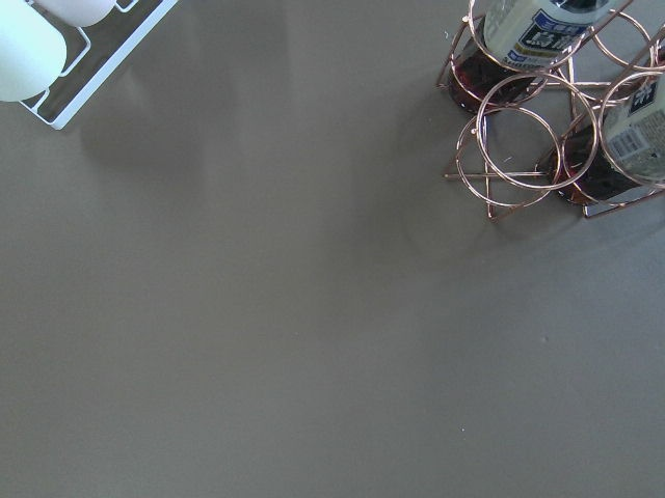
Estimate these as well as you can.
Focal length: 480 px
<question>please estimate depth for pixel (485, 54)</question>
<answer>It's roughly 36.0 cm from the lens.</answer>
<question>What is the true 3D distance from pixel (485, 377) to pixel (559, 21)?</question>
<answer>Roughly 28.3 cm.</answer>
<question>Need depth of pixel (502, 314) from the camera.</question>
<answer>Its depth is about 43.2 cm.</answer>
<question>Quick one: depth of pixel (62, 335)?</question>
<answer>The camera is 42.9 cm from pixel (62, 335).</answer>
